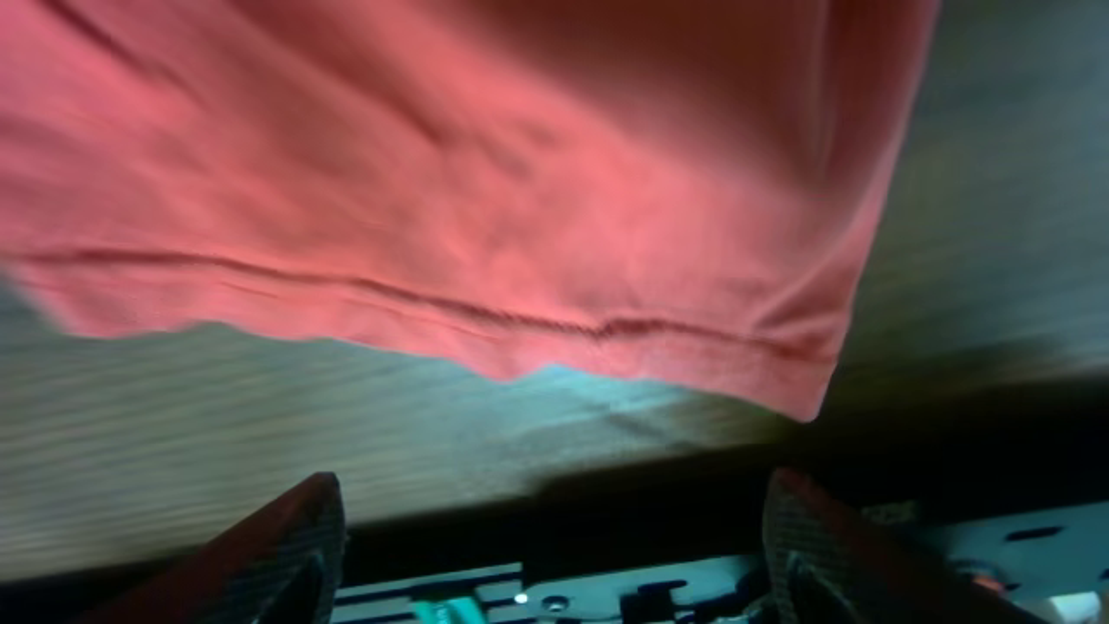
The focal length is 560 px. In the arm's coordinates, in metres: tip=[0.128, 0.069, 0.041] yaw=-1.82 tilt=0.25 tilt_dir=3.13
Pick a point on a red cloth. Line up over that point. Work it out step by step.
Red cloth: pixel (510, 188)
Spot straight below the gripper: (537, 325)
Gap right in the picture ≈ -0.005 m
Gap up in the picture ≈ 0.037 m
Picture right, in the arm's axes = (cos(yaw), sin(yaw)) = (cos(-1.82), sin(-1.82)) = (-0.247, -0.969)
Picture up, in the arm's axes = (-sin(yaw), cos(yaw)) = (0.969, -0.247)
Move = gap right × picture right + gap up × picture up = -0.005 × (-0.247, -0.969) + 0.037 × (0.969, -0.247) = (0.037, -0.004) m
Target = tip + move = (0.128, 0.069) + (0.037, -0.004) = (0.165, 0.065) m
Length of the move = √(0.037² + (-0.004)²) = 0.037 m
Lined up already (within 0.02 m)? 0.037 ≥ 0.02, so no
